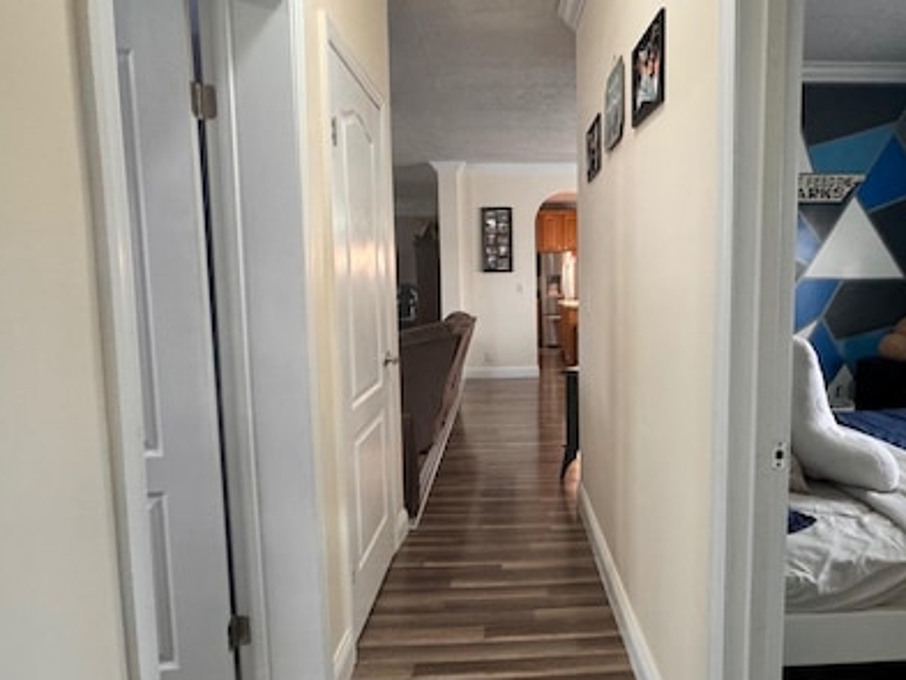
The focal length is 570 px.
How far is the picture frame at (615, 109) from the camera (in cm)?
203.6
